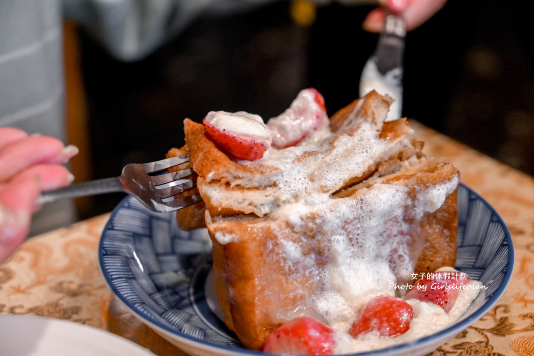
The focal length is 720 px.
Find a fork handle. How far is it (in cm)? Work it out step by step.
Pixel: (81, 189)
Endpoints: (37, 199), (120, 183)
Apparent span = √((120 - 37)² + (199 - 183)²) = 85 px
Actual span ≈ 3.5 cm
Distance = focal length · actual span / apparent span = 720 · 3.5 / 85 = 29.6 cm
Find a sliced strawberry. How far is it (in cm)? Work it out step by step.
Pixel: (238, 134)
Endpoints: (204, 118), (269, 146)
Apparent span = √((269 - 204)² + (146 - 118)²) = 71 px
Actual span ≈ 3.3 cm
Distance = focal length · actual span / apparent span = 720 · 3.3 / 71 = 33.5 cm
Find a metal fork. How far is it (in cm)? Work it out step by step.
Pixel: (140, 185)
Endpoints: (40, 194), (196, 183)
Apparent span = √((196 - 40)² + (194 - 183)²) = 156 px
Actual span ≈ 7.4 cm
Distance = focal length · actual span / apparent span = 720 · 7.4 / 156 = 34.2 cm
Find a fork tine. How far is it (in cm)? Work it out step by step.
Pixel: (165, 163)
Endpoints: (145, 168), (188, 157)
Apparent span = √((188 - 145)² + (168 - 157)²) = 44 px
Actual span ≈ 2.2 cm
Distance = focal length · actual span / apparent span = 720 · 2.2 / 44 = 36.0 cm
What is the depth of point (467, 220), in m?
0.390
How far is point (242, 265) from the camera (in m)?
0.312
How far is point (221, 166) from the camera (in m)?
0.320
